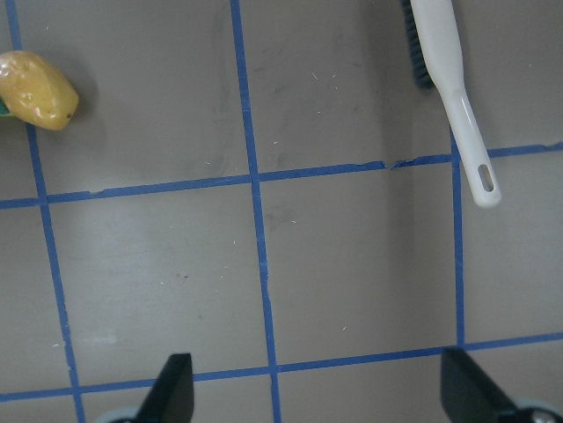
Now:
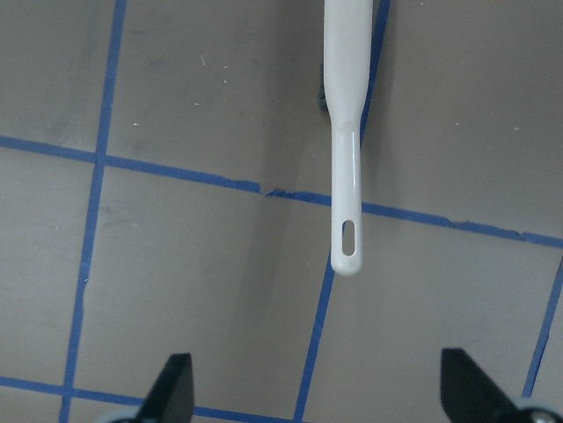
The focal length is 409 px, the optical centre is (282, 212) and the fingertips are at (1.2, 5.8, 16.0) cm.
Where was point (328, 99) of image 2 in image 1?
[433, 76]
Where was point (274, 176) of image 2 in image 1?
[394, 151]
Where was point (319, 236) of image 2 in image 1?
[442, 188]
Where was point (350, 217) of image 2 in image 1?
[482, 162]
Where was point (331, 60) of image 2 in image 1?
[429, 45]
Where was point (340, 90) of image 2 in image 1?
[443, 66]
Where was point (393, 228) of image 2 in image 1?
[500, 165]
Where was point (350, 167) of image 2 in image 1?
[468, 123]
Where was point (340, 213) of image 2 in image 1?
[473, 161]
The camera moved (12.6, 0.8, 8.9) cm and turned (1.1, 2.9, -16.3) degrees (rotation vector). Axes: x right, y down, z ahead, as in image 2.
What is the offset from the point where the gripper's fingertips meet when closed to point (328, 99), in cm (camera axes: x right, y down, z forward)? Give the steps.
Match in image 1: (433, 76)
Lens distortion: small
Without the rotation = (433, 76) rotated by (-1.1, -2.9, 16.3) degrees = (439, 131)
Shift in x = 439 - 328 = 111 px
Pixels from centre = 439 - 282 = 157 px
Depth = (focal length · move right - pixels from centre · move ahead) / shift = (409 · 12.6 - 157 · 8.9) / 111 = (5153.4 - 1397.3) / 111 = 3756.1 / 111 = 33.8 cm
Right of the camera = (x - centre x) · depth / focal length = (328 - 282) · 33.8 / 409 = 3.8 cm
Down from the camera = (y - centre y) · depth / focal length = (99 - 212) · 33.8 / 409 = -9.3 cm
From the fingertips = (right, down, depth) - fingertips = (3.8, -9.3, 33.8) - (1.2, 5.8, 16.0) = (2.6, -15.1, 17.8) cm
Between the fingers? no
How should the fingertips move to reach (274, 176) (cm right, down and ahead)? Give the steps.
Match in image 1: (394, 151)
Lens distortion: small
Without the rotation = (394, 151) rotated by (-1.1, -2.9, 16.3) degrees = (383, 190)
Shift in x = 383 - 274 = 109 px
Pixels from centre = 383 - 282 = 101 px
Depth = (focal length · move right - pixels from centre · move ahead) / shift = (409 · 12.6 - 101 · 8.9) / 109 = (5153.4 - 898.9) / 109 = 4254.5 / 109 = 39.0 cm
Right of the camera = (x - centre x) · depth / focal length = (274 - 282) · 39.0 / 409 = -0.8 cm
Down from the camera = (y - centre y) · depth / focal length = (176 - 212) · 39.0 / 409 = -3.4 cm
From the fingertips = (right, down, depth) - fingertips = (-0.8, -3.4, 39.0) - (1.2, 5.8, 16.0) = (-2.0, -9.2, 23.0) cm
Between the fingers? no
